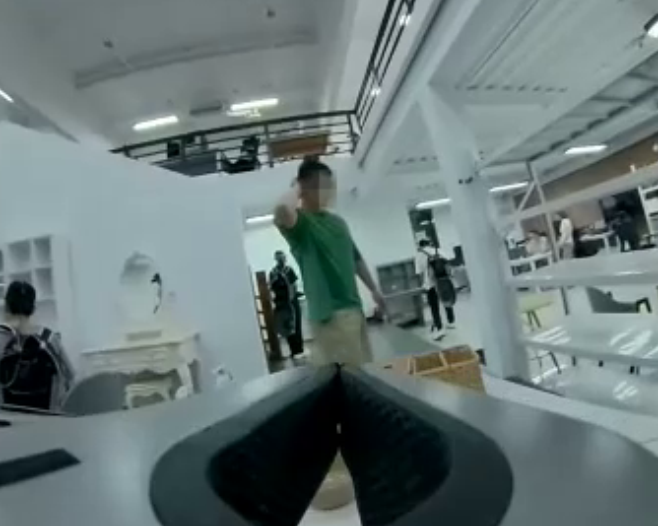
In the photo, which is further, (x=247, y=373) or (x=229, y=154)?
(x=229, y=154)

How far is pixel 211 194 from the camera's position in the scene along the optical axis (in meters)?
2.894

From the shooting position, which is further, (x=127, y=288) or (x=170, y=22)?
(x=170, y=22)

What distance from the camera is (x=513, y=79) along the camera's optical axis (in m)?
2.406

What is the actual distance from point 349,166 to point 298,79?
2.922m

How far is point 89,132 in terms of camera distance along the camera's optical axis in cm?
554.1

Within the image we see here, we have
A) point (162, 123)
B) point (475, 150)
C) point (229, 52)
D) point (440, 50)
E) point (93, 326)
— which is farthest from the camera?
point (162, 123)

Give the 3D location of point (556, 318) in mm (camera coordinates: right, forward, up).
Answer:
(1776, 1991, -484)

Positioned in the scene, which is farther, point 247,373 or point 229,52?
point 229,52

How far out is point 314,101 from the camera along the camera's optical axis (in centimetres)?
617.2

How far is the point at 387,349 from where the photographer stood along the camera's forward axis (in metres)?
3.647

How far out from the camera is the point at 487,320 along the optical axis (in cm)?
196.4

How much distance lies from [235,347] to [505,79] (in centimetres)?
380.9

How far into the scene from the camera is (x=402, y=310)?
527.3 cm

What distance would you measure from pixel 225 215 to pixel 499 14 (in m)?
2.856

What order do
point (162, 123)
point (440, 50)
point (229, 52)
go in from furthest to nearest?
point (162, 123) → point (229, 52) → point (440, 50)

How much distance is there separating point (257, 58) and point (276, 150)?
2.406 m

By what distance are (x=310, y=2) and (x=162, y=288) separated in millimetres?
4909

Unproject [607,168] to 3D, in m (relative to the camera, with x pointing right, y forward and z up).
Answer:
(5.087, 3.962, 1.571)

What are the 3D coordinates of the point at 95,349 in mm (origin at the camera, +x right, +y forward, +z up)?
(-2052, 2258, -816)

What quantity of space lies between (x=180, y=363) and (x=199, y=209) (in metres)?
1.465

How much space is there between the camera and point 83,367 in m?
2.197

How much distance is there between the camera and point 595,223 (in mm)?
4723
